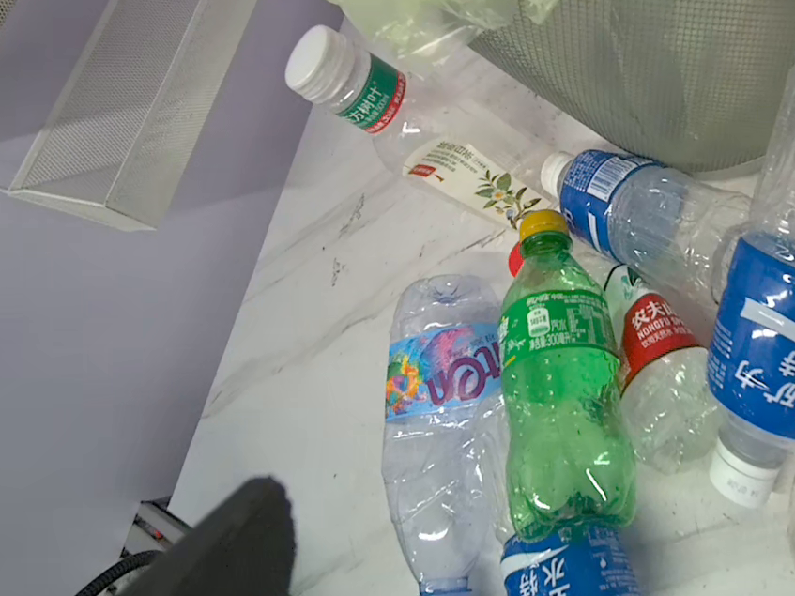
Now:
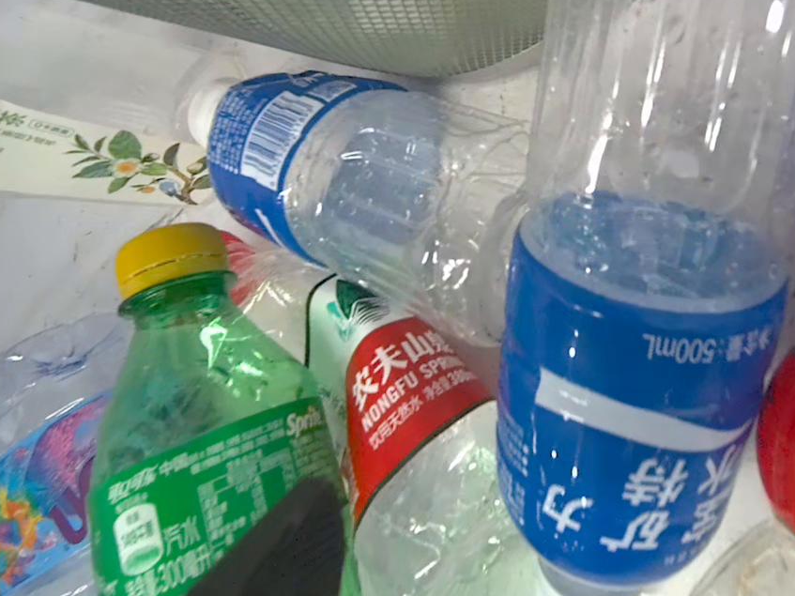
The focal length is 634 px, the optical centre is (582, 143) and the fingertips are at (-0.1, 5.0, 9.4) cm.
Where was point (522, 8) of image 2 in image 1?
[750, 135]
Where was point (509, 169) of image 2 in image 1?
[731, 216]
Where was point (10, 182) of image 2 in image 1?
[449, 189]
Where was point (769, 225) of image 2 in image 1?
out of view
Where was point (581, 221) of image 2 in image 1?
[777, 232]
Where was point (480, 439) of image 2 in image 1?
[689, 366]
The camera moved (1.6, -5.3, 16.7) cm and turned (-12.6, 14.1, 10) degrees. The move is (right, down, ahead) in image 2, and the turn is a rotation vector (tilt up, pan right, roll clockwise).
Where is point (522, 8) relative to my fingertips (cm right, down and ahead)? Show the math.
Same point in image 1: (750, 135)
Lens distortion: small
With the camera's turn undone = (750, 135) rotated by (12.6, -14.1, -10) degrees = (577, -20)
Shift in x = 577 - 522 = 55 px
Pixels from centre = 577 - 582 = -5 px
Depth = (focal length × move right - pixels from centre × move ahead) / shift = (634 × 1.6 - (-5) × 16.7) / 55 = (1014.4 - (-83.5)) / 55 = 1097.9 / 55 = 20.0 cm
Right of the camera ≈ -1.9 cm
Down from the camera ≈ -3.9 cm
From the fingertips = (right, down, depth) - fingertips = (-1.9, -3.9, 20.0) - (-0.1, 5.0, 9.4) = (-1.8, -8.9, 10.6) cm
Between the fingers? no
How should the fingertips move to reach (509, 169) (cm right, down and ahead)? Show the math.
Same point in image 1: (731, 216)
Lens distortion: small, but non-square pixels can throw off triangulation
Depth ≈ 17.7 cm
Right of the camera = (x - centre x) × depth / focal length = (509 - 582) × 17.7 / 634 = -2.0 cm
Down from the camera = (y - centre y) × depth / focal length = (169 - 143) × 17.7 / 634 = 0.7 cm
From the fingertips = (right, down, depth) - fingertips = (-2.0, 0.7, 17.7) - (-0.1, 5.0, 9.4) = (-1.9, -4.3, 8.3) cm
Between the fingers? no
